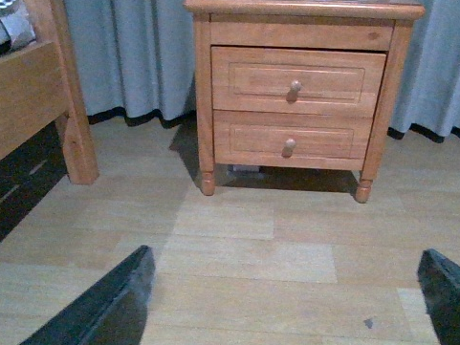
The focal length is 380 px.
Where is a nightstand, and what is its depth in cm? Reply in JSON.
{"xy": [300, 62], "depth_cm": 82.4}
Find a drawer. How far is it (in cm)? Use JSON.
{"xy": [298, 81], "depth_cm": 84.3}
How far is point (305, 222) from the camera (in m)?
0.946
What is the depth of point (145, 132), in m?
1.385
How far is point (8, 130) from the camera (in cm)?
69.5
